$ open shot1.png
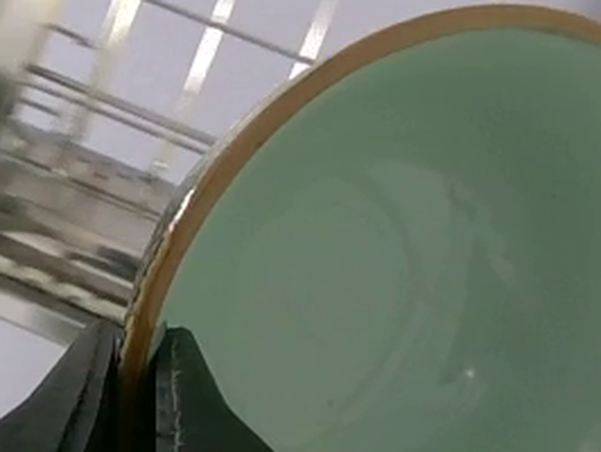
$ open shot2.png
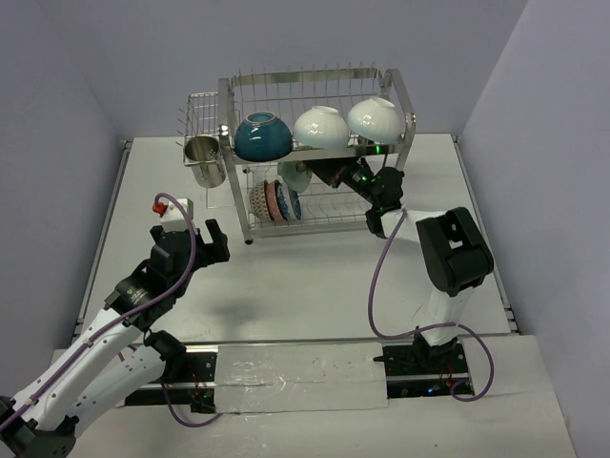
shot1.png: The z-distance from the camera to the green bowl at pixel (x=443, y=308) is 19.8 centimeters.
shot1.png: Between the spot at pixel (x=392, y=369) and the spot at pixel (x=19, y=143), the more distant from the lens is the spot at pixel (x=19, y=143).
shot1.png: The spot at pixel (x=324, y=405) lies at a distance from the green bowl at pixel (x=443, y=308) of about 3.4 centimeters.
